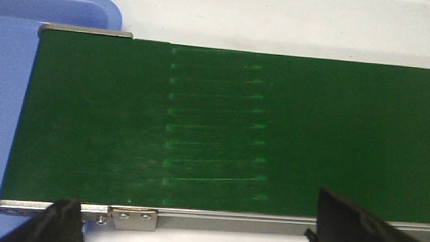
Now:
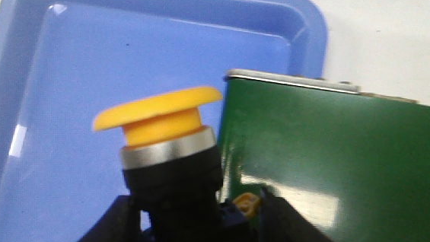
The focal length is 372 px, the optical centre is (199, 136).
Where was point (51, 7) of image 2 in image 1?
out of view
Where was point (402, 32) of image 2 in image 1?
[178, 28]
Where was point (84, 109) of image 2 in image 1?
out of view
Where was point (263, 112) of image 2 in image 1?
[67, 50]
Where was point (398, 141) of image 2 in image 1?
[160, 63]
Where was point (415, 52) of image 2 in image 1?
[187, 39]
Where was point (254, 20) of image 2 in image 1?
[71, 16]
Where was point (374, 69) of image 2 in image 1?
hidden
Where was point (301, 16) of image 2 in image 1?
[103, 9]
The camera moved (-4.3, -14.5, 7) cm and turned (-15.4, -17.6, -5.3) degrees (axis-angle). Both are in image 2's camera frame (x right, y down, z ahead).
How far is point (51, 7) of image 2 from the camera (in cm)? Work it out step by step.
Match in image 1: out of view, so can't triangulate
Estimated depth ≈ 33.1 cm
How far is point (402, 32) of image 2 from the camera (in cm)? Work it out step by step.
Match in image 1: (178, 28)
Lens distortion: small
With the camera's turn undone = (178, 28) rotated by (15.4, 17.6, 5.3) degrees = (317, -96)
Parallax in y = -96 − 32 = -128 px
Pixels from centre = -96 − 136 = -232 px
Depth = (focal length × move down − pixels from centre × move ahead) ÷ parallax = (372 × (-14.5) − (-232) × 7) ÷ (-128) = (-5394 − (-1624)) ÷ (-128) = -3770 ÷ (-128) = 29.5 cm
